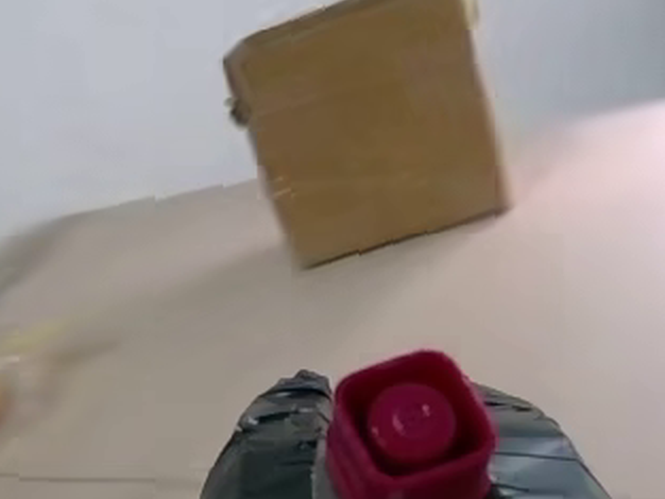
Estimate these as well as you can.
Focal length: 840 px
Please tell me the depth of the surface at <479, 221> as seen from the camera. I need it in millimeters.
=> 479mm
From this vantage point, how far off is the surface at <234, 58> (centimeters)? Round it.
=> 51cm
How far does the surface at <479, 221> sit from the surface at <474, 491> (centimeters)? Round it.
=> 42cm
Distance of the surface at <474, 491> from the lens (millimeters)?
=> 62mm
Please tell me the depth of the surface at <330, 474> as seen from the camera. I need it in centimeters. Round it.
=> 7cm
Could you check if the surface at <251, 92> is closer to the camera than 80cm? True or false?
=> true
